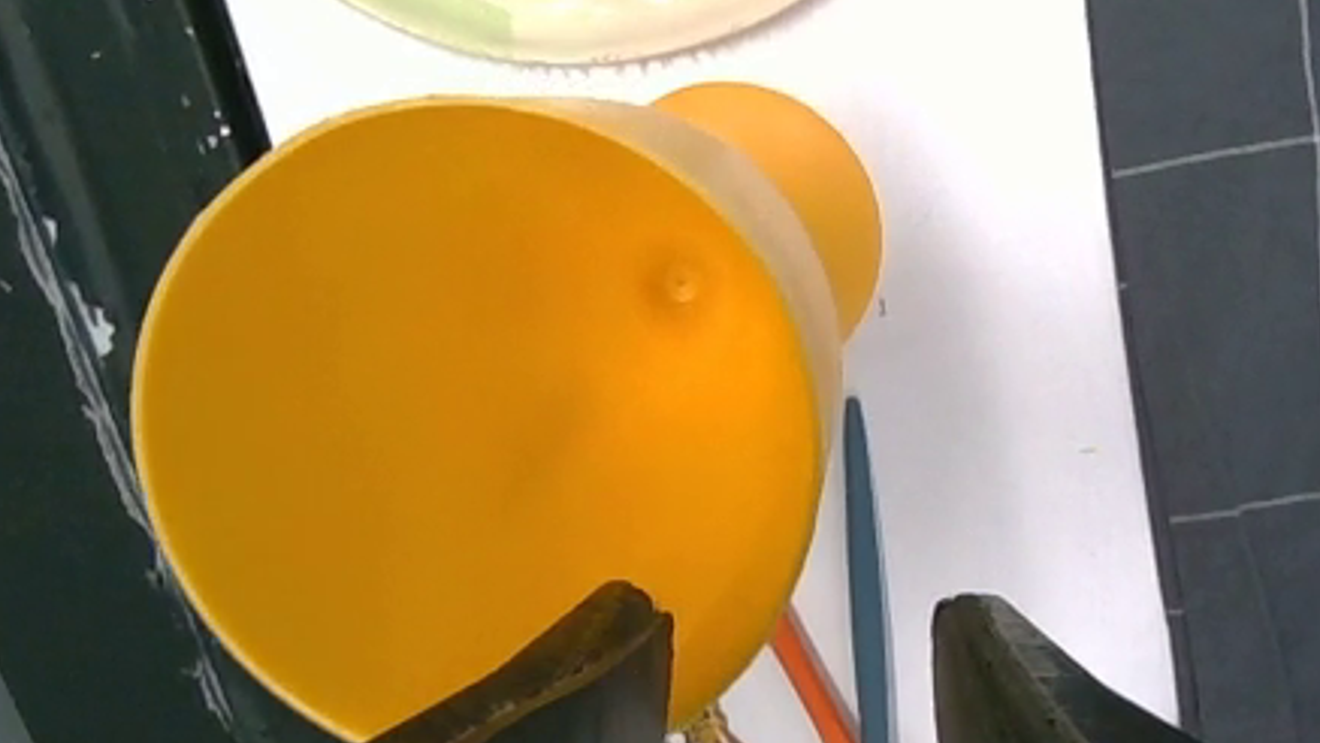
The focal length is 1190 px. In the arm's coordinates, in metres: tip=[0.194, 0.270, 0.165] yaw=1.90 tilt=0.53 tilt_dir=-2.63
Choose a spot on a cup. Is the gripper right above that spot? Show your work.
Cup: at (463, 409)
Going straight down, the gripper lands at: (797, 605)
Error right in the image ≈ -0.054 m
Error up in the image ≈ 0.014 m
Image right, in the arm's axes = (cos(yaw), sin(yaw)) = (cos(1.90), sin(1.90)) = (-0.323, 0.946)
Image up, in the arm's axes = (-sin(yaw), cos(yaw)) = (-0.946, -0.323)
Move = error right × image right + error up × image up = -0.054 × (-0.323, 0.946) + 0.014 × (-0.946, -0.323) = (0.004, -0.056) m
Target = tip + move = (0.194, 0.270) + (0.004, -0.056) = (0.198, 0.214) m
Distance to move = √(0.004² + (-0.056)²) = 0.056 m
Lined up (within 0.02 m)? 0.056 ≥ 0.02, so no
